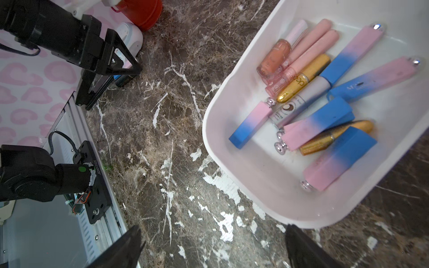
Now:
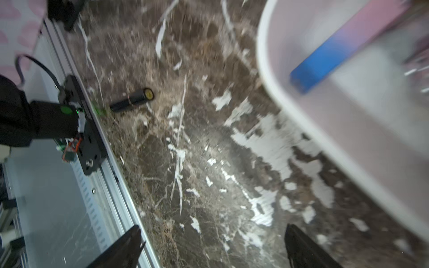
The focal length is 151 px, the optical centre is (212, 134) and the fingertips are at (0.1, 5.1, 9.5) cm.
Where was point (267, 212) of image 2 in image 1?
[229, 231]
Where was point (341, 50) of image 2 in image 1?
[249, 127]
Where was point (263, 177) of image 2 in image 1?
[224, 204]
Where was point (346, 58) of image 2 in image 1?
[254, 129]
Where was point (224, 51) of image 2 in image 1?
[196, 124]
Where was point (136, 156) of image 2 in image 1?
[135, 201]
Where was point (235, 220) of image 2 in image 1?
[209, 241]
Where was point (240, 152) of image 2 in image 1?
[209, 188]
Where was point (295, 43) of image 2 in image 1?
[232, 120]
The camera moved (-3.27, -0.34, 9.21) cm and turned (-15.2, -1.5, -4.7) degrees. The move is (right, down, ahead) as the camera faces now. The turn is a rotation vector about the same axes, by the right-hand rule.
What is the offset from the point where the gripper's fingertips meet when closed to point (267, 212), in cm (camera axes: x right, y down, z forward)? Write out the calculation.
Same point in image 1: (229, 231)
Lens distortion: small
With the camera's turn undone = (229, 231) rotated by (15.2, 1.5, 4.7) degrees = (225, 183)
Disparity in x = 225 − 267 = -42 px
Pixels from centre = 225 − 212 = 13 px
Depth = (focal length × move right − pixels from centre × move ahead) / disparity = (151 × (-3.27) − 13 × 9.21) / (-42) = (-493.77 − 119.73) / (-42) = -613.5 / (-42) = 14.6 cm
Right of the camera ≈ 5.3 cm
Down from the camera ≈ 7.1 cm
Offset = (right, down, depth) − fingertips = (5.3, 7.1, 14.6) − (0.1, 5.1, 9.5) = (5.2, 2.0, 5.1) cm
Between the fingers? no
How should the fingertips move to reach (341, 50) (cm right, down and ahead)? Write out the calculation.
Same point in image 1: (249, 127)
Lens distortion: small
With the camera's turn undone = (249, 127) rotated by (15.2, 1.5, 4.7) degrees = (257, 89)
Disparity in x = 257 − 341 = -84 px
Pixels from centre = 257 − 212 = 45 px
Depth = (focal length × move right − pixels from centre × move ahead) / disparity = (151 × (-3.27) − 45 × 9.21) / (-84) = (-493.77 − 414.45) / (-84) = -908.22 / (-84) = 10.8 cm
Right of the camera ≈ 9.2 cm
Down from the camera ≈ -5.6 cm
Offset = (right, down, depth) − fingertips = (9.2, -5.6, 10.8) − (0.1, 5.1, 9.5) = (9.1, -10.7, 1.3) cm
Between the fingers? no
